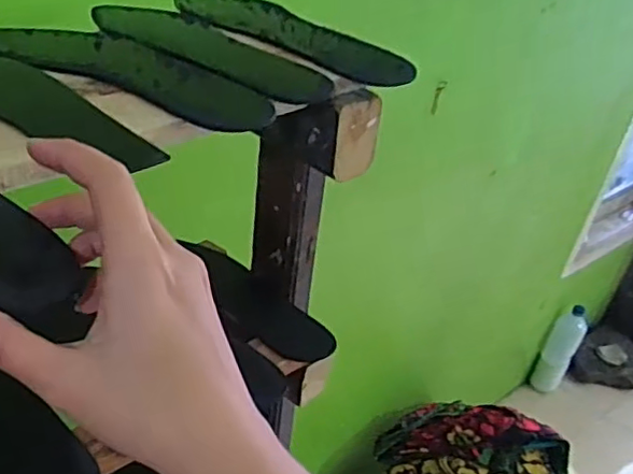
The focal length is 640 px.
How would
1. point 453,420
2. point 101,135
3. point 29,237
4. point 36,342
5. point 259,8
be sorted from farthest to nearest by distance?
1. point 453,420
2. point 259,8
3. point 101,135
4. point 29,237
5. point 36,342

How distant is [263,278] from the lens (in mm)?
638

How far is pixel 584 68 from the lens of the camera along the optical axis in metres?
1.403

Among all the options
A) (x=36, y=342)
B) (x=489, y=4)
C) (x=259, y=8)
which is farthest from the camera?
(x=489, y=4)

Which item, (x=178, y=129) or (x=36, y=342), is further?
(x=178, y=129)

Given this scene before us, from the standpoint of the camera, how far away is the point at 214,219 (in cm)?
73.7

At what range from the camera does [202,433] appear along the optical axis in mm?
215

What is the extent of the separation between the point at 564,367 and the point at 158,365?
7.304ft

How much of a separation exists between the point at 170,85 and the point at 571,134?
1316 mm

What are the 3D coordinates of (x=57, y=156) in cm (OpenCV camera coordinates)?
(-9.9, -3.1, 23.7)

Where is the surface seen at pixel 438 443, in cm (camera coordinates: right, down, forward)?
(26.9, 46.9, 144.8)

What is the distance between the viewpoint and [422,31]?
1.309 metres

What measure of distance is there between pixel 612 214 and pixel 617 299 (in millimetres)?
323

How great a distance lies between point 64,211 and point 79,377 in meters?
0.086

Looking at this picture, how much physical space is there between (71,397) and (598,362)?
2.310 metres

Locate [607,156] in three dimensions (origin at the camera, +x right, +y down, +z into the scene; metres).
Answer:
(0.696, -0.180, 1.779)

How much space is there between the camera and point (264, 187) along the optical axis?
23.01 inches

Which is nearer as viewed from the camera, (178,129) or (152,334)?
(152,334)

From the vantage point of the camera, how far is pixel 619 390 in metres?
2.320

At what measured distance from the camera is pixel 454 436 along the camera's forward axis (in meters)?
1.458

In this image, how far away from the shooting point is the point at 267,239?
1.976ft

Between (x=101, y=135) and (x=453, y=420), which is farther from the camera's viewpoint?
(x=453, y=420)

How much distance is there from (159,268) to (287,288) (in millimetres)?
388
